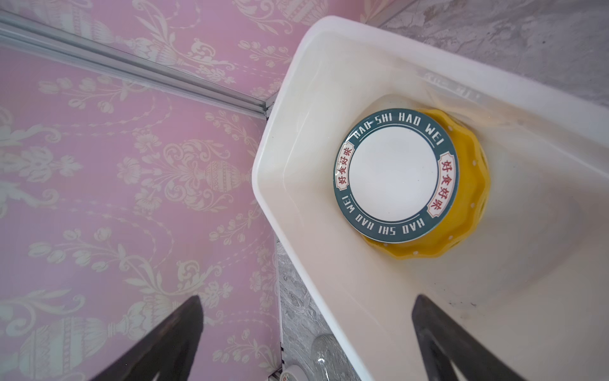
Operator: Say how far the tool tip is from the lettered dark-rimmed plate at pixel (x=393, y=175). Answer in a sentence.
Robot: The gap between the jaw tips and the lettered dark-rimmed plate at pixel (x=393, y=175) is about 26.6cm.
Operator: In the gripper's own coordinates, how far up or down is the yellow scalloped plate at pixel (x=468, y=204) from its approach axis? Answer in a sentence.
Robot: The up/down offset of the yellow scalloped plate at pixel (x=468, y=204) from the tool axis, in the end effector's frame, is 4.5cm down.
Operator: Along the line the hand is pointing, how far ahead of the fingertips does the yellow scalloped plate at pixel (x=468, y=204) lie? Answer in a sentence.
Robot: Moving straight along its axis, the tool tip reaches the level of the yellow scalloped plate at pixel (x=468, y=204) after 15.3cm.
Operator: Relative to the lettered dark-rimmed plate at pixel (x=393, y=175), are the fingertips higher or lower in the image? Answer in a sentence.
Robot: The fingertips are lower in the image.
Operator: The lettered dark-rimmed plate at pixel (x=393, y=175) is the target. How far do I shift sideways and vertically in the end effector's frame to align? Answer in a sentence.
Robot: Aligning the claw with the lettered dark-rimmed plate at pixel (x=393, y=175) in the tool frame takes 13.2cm to the right and 4.2cm down.
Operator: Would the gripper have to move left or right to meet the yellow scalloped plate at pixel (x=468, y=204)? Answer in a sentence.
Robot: For alignment with the yellow scalloped plate at pixel (x=468, y=204), the direction of travel is right.
